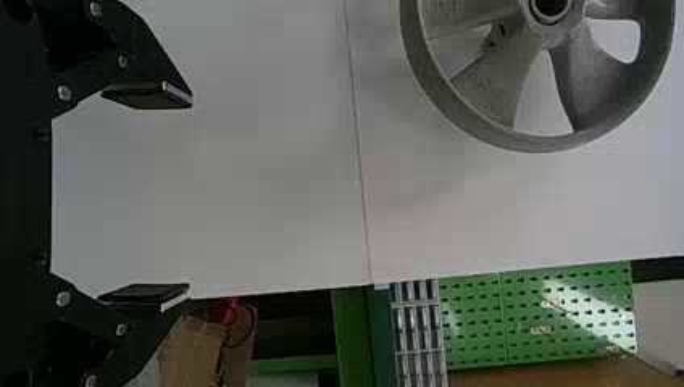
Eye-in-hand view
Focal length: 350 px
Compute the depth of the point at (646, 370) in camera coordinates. 49.2 in
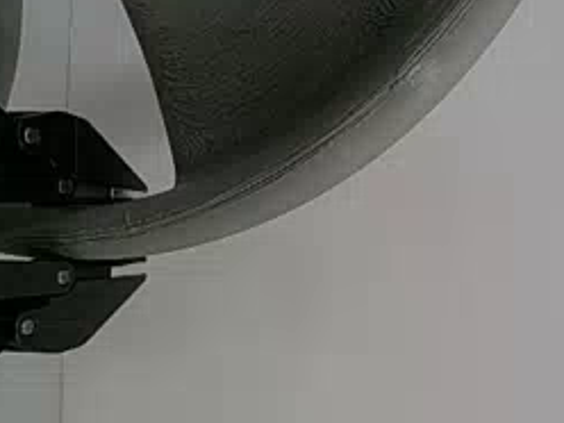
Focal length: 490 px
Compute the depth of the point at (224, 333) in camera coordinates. 14.8 in
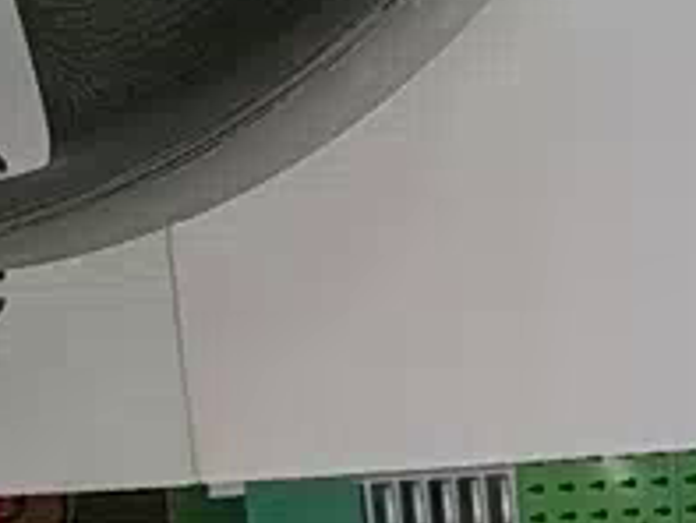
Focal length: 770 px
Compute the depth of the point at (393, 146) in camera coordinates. 15.1 in
